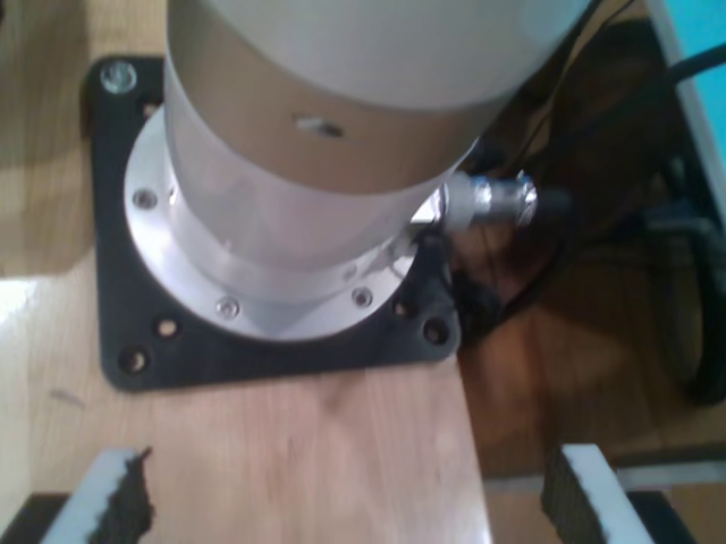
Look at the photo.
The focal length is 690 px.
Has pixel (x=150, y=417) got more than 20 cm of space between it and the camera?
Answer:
yep
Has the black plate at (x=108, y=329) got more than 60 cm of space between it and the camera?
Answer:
nope
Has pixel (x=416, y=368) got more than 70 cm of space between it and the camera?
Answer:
nope
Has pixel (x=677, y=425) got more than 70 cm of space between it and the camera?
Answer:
yep
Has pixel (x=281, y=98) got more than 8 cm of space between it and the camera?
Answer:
yep
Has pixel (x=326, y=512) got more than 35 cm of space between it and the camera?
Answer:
nope
